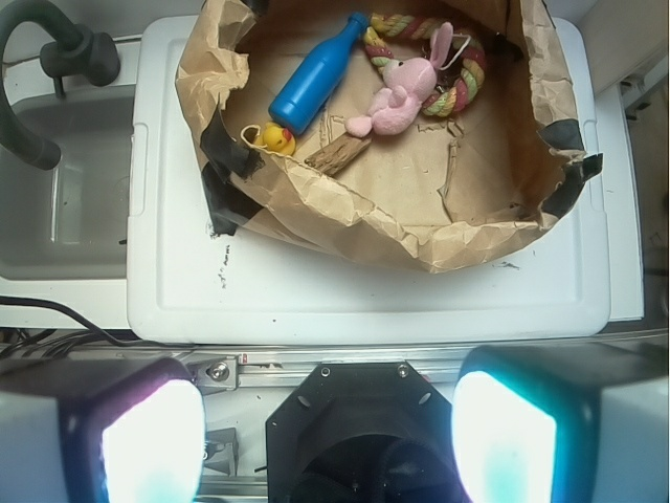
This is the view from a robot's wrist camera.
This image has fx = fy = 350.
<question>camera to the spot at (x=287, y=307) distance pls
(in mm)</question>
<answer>about 284 millimeters</answer>
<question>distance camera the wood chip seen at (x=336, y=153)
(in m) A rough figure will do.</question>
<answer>about 0.27 meters</answer>
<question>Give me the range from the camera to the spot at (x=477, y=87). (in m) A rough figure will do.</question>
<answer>about 0.26 meters</answer>
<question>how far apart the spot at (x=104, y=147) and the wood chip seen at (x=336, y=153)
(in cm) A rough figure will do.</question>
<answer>about 21 centimeters</answer>
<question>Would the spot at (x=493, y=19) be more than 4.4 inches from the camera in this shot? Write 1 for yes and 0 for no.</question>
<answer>1</answer>
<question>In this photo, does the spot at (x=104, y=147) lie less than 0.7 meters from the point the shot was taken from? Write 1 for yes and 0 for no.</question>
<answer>1</answer>
